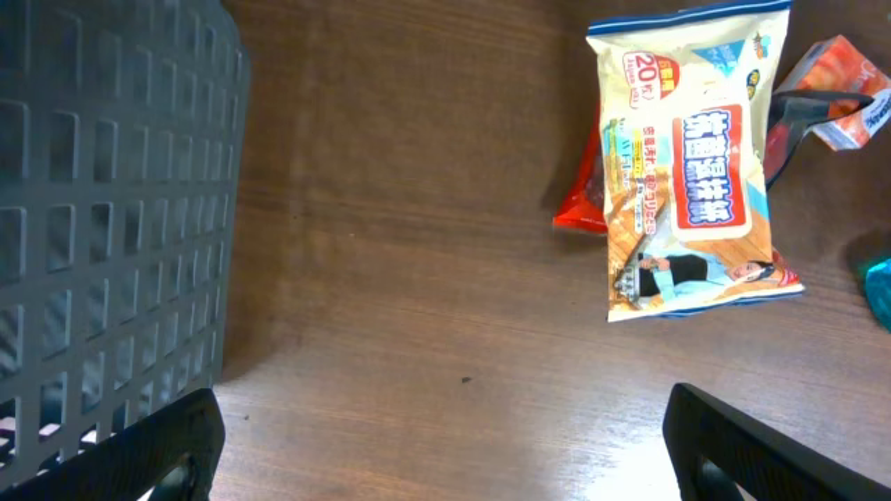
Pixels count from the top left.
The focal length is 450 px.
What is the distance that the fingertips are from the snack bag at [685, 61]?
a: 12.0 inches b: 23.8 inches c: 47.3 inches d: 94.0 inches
a
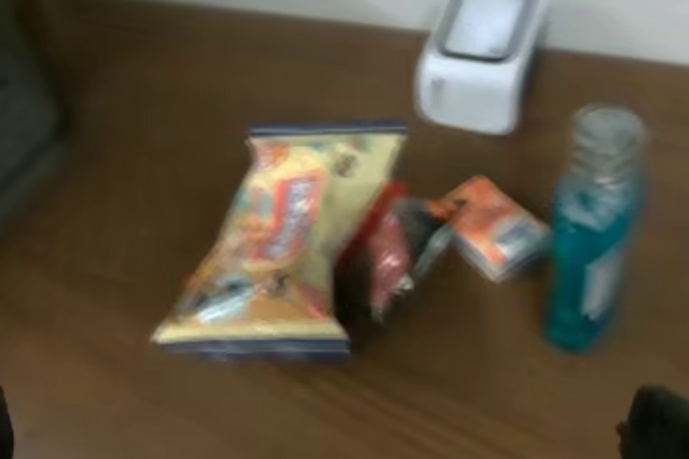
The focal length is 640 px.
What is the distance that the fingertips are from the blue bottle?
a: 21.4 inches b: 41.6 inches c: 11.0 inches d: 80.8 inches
c
